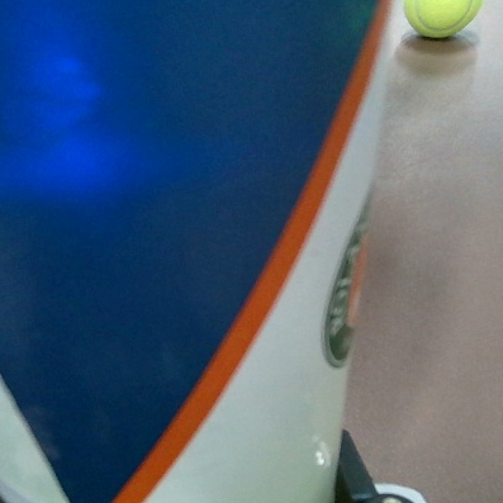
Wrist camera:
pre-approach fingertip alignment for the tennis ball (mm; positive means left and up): (-193, 279)
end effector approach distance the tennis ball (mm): 280
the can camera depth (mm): 57
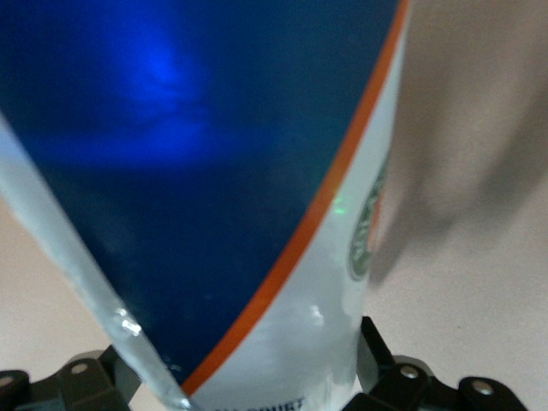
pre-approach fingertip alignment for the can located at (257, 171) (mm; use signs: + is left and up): (-5, 79)
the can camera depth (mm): 90
